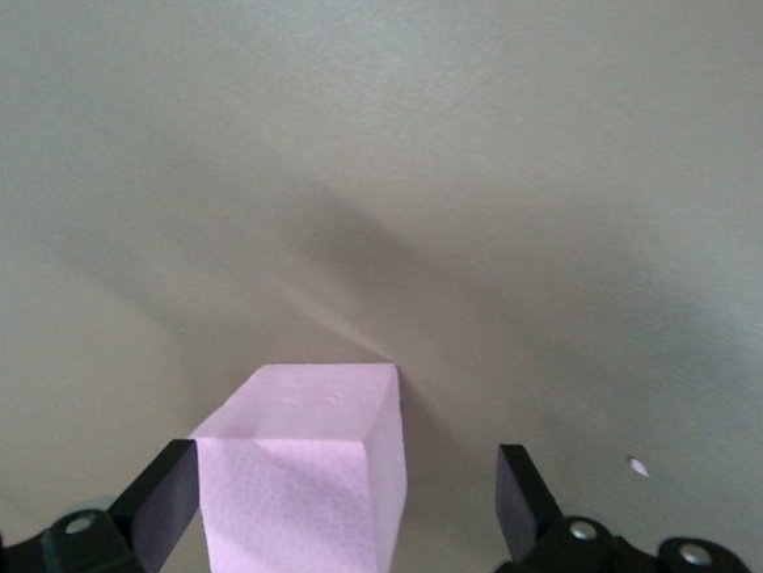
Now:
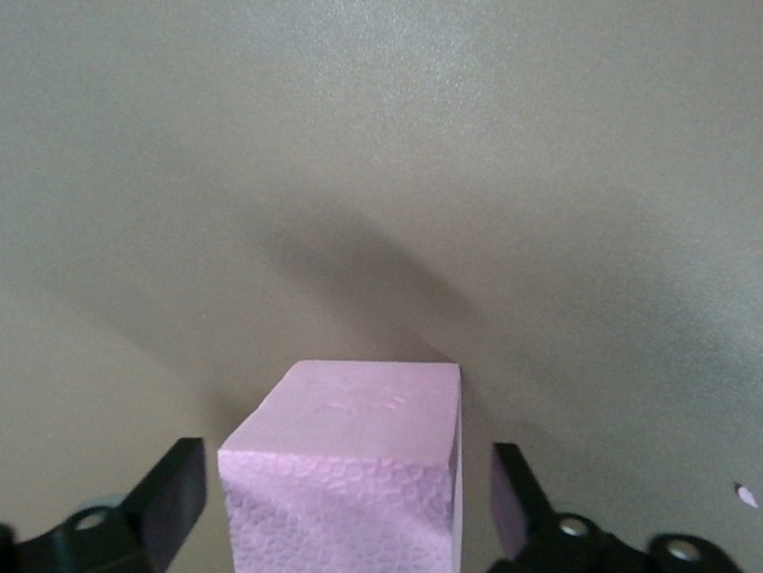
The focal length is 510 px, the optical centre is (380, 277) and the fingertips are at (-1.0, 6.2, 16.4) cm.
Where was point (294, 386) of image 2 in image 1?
[256, 386]
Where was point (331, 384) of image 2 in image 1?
[286, 384]
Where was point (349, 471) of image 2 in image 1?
[290, 451]
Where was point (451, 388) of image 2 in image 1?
[383, 384]
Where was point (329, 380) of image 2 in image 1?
[285, 381]
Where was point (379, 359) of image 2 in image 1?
[330, 362]
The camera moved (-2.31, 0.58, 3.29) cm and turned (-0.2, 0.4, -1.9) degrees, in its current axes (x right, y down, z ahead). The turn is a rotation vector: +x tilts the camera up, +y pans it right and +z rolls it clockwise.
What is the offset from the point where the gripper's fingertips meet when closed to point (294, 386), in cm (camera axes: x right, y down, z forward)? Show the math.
Same point in image 1: (256, 386)
Lens distortion: small
Without the rotation = (256, 386) rotated by (0.2, -0.4, 1.9) degrees = (249, 380)
Parallax in x = 249 - 294 = -45 px
Pixels from centre = 249 - 380 = -131 px
Depth = (focal length * move right - pixels from centre * move ahead) / parallax = (510 * (-2.31) - (-131) * 3.29) / (-45) = (-1178.1 - (-430.99)) / (-45) = -747.11 / (-45) = 16.6 cm
Right of the camera = (x - centre x) * depth / focal length = (294 - 380) * 16.6 / 510 = -2.8 cm
Down from the camera = (y - centre y) * depth / focal length = (386 - 277) * 16.6 / 510 = 3.5 cm
Offset = (right, down, depth) - fingertips = (-2.8, 3.5, 16.6) - (-1.0, 6.2, 16.4) = (-1.8, -2.7, 0.2) cm
Would the fingertips close on that exact spot? no
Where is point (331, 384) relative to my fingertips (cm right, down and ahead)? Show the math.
Same point in image 1: (286, 384)
Lens distortion: small
Without the rotation = (286, 384) rotated by (0.2, -0.4, 1.9) degrees = (279, 379)
Parallax in x = 279 - 331 = -52 px
Pixels from centre = 279 - 380 = -101 px
Depth = (focal length * move right - pixels from centre * move ahead) / parallax = (510 * (-2.31) - (-101) * 3.29) / (-52) = (-1178.1 - (-332.29)) / (-52) = -845.81 / (-52) = 16.3 cm
Right of the camera = (x - centre x) * depth / focal length = (331 - 380) * 16.3 / 510 = -1.6 cm
Down from the camera = (y - centre y) * depth / focal length = (384 - 277) * 16.3 / 510 = 3.4 cm
Offset = (right, down, depth) - fingertips = (-1.6, 3.4, 16.3) - (-1.0, 6.2, 16.4) = (-0.6, -2.8, -0.1) cm
Would the fingertips close on that exact spot? no
